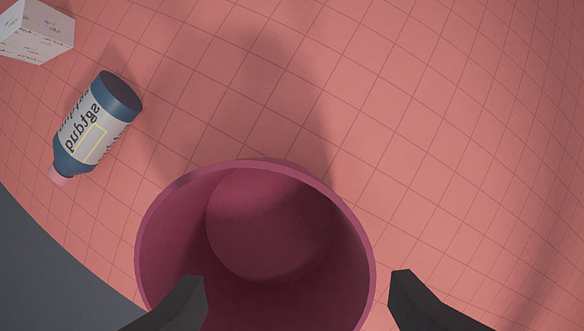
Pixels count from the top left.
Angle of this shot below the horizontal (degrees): 86°
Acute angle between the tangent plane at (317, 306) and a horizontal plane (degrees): 88°
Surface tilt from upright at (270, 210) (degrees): 90°
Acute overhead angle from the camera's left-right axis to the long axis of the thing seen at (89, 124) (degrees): 42°
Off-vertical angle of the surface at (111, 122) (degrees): 32°
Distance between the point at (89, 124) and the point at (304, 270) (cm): 24.9cm
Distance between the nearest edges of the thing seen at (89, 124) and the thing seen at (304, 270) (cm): 9.6cm
